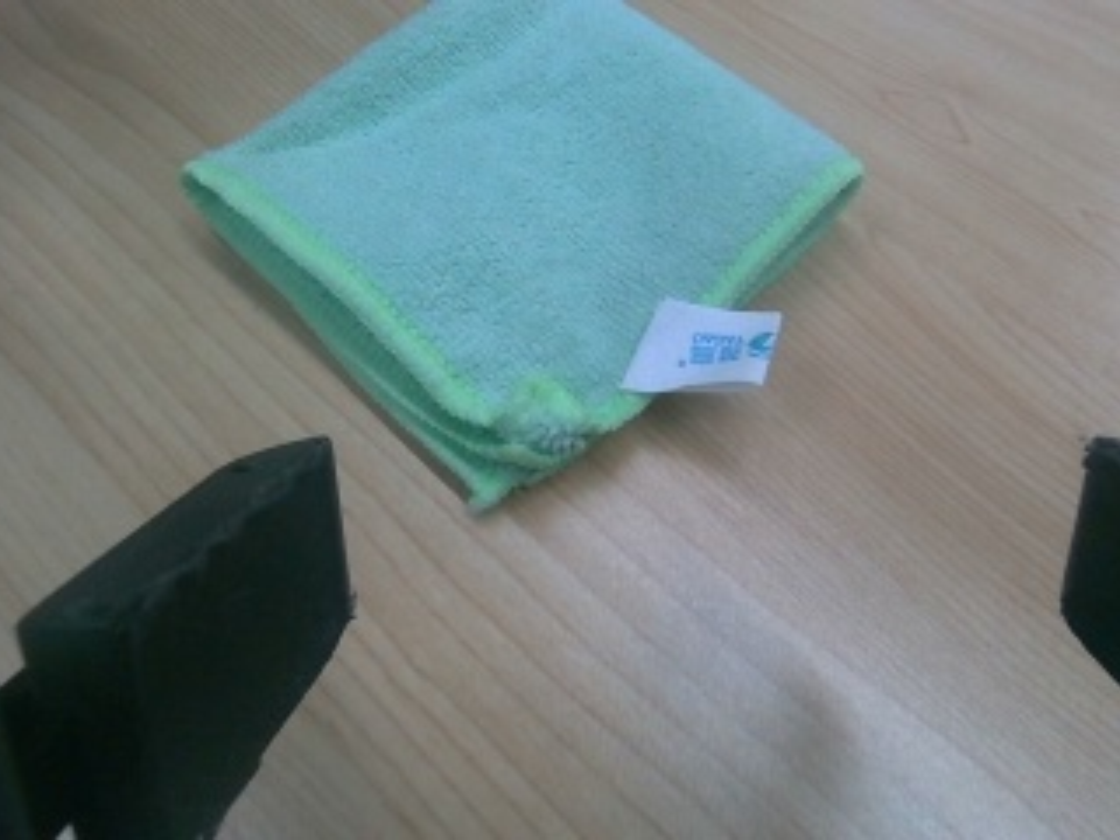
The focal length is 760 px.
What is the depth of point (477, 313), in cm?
16.5
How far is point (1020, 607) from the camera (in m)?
0.160
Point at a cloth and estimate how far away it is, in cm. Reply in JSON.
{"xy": [509, 229], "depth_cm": 17.6}
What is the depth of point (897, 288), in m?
0.199
